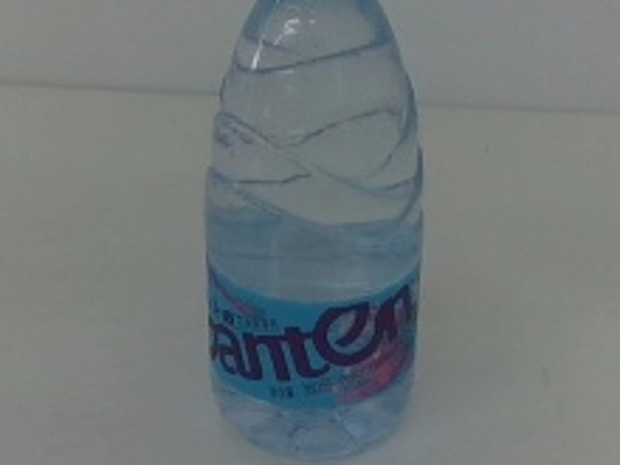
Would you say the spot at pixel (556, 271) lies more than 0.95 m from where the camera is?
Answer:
no
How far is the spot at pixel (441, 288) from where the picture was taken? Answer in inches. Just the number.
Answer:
19.1
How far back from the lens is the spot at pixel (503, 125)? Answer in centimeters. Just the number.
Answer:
62.0
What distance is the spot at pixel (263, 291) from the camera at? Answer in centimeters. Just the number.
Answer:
36.1
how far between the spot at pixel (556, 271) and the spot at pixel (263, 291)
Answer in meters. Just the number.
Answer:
0.178
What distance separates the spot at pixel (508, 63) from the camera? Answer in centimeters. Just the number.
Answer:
63.4
